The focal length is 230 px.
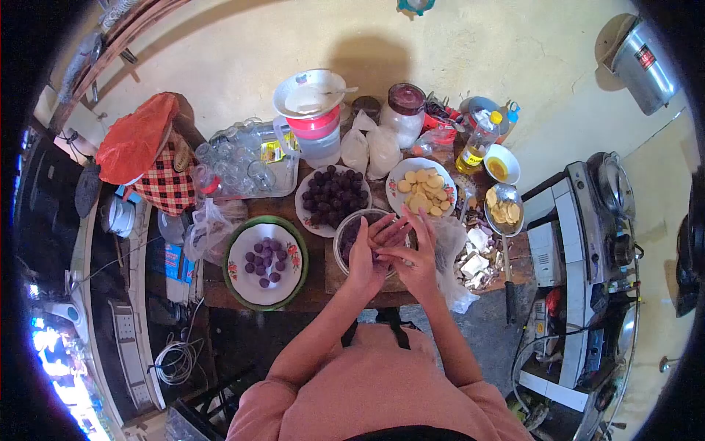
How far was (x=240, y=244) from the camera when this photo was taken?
1.832ft

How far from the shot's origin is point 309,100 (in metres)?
0.441

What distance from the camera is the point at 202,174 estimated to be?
22.45 inches

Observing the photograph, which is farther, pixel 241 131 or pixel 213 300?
pixel 241 131

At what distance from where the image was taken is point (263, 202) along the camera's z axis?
66.1 cm

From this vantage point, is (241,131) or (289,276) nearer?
(289,276)

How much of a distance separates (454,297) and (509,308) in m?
1.241

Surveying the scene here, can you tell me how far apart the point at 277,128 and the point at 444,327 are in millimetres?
568

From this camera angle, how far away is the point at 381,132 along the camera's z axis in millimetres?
572

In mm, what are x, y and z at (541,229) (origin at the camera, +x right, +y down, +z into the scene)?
(1273, 52, 1226)

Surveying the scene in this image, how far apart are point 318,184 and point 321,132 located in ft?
0.518

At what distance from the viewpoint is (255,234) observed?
0.569 metres

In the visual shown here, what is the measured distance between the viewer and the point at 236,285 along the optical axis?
1.722 feet

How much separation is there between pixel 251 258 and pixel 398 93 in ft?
1.934

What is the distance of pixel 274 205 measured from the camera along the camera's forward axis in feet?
2.146

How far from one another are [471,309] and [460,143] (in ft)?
3.653

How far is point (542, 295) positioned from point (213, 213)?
2.085 metres

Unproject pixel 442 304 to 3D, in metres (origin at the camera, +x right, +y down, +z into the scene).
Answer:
(0.131, 0.134, 0.334)

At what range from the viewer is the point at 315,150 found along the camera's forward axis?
1.924 ft

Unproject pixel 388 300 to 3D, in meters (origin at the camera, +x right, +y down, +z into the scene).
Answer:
(0.071, 0.210, 0.574)
